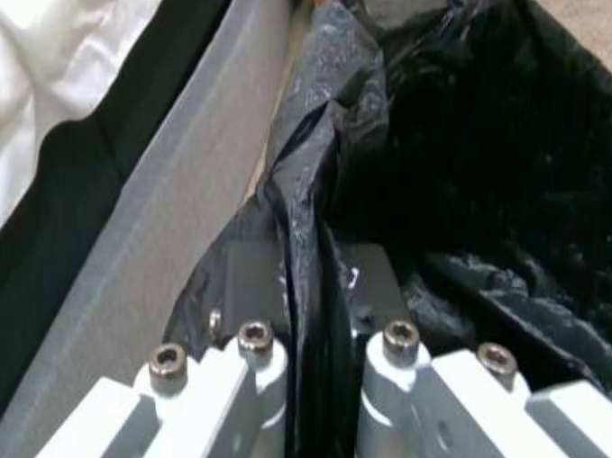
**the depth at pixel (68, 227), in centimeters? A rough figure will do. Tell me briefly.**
In camera coordinates, pixel (68, 227) has a depth of 41 centimeters.

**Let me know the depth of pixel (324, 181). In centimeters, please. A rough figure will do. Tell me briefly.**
From the viewpoint of this photo, pixel (324, 181) is 12 centimeters away.

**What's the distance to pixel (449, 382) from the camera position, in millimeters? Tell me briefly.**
The z-distance from the camera to pixel (449, 382) is 80 millimeters.

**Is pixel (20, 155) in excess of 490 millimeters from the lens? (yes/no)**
no

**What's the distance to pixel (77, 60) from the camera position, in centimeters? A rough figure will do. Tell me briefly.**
Measured from the camera, pixel (77, 60) is 36 centimeters away.

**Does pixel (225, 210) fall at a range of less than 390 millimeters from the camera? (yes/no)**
no

